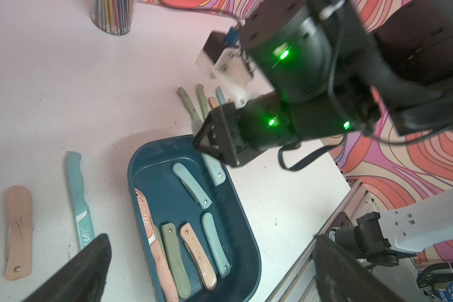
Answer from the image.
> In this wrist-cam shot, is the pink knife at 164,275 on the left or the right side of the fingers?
Left for the pink knife at 164,275.
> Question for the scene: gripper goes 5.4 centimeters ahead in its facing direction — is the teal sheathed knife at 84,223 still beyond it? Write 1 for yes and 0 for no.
1
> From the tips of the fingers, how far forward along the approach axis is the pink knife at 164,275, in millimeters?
101 millimeters in the pointing direction.
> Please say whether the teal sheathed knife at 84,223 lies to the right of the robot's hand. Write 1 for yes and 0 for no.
0
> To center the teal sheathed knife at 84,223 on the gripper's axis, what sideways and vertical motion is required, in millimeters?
Move 169 millimeters to the left and 142 millimeters down.
